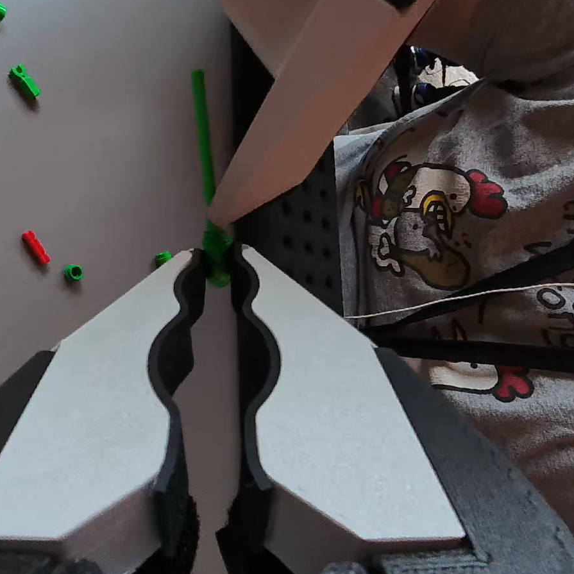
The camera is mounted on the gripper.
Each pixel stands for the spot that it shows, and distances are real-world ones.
Prompt: Distance of the spot at pixel <37, 230> relative to the spot at pixel <466, 49>?
Response: 12.4 inches.

Prompt: For this image, determine the depth of the spot at pixel <446, 337>.
Response: 15.0 inches.

Prompt: How far apart are the spot at pixel <446, 337> and the spot at pixel <139, 251> in real space, point to point?
Response: 9.0 inches.

